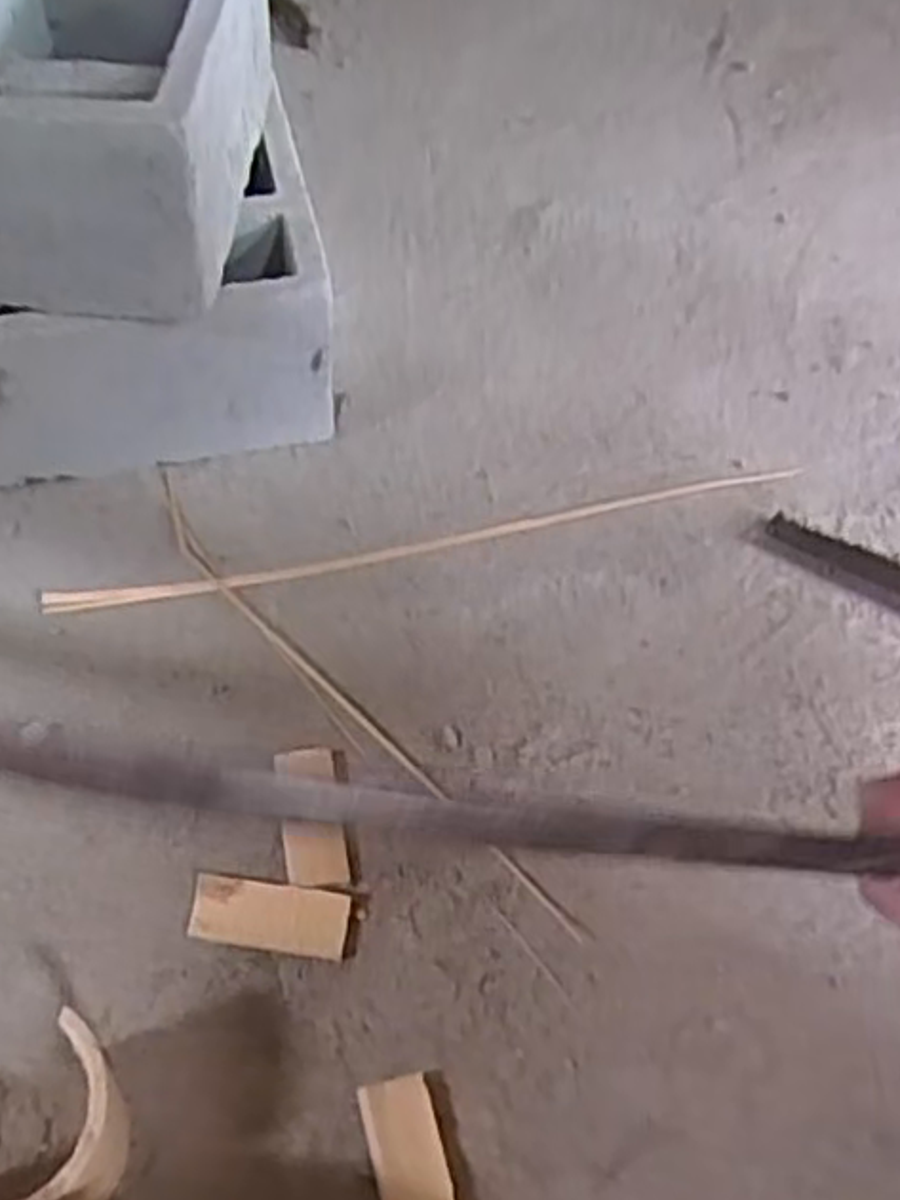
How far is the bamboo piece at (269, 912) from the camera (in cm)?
49.5
